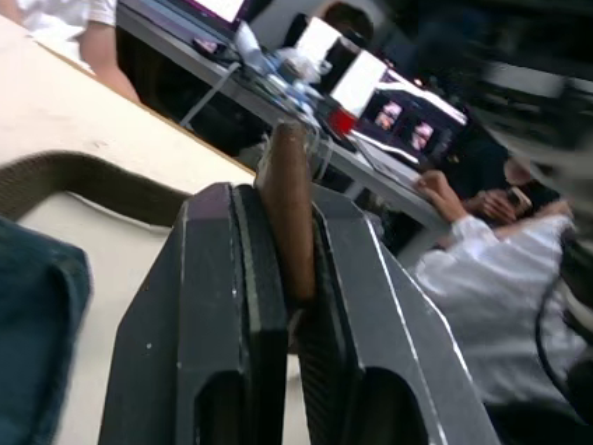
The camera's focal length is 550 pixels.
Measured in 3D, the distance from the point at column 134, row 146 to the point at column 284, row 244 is 48 centimetres.
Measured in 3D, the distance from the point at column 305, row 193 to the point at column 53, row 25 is 97 centimetres.
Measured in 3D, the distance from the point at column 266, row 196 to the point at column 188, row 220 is 1 centimetre.
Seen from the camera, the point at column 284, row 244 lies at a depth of 7 centimetres.
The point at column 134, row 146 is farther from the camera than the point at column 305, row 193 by 44 centimetres.
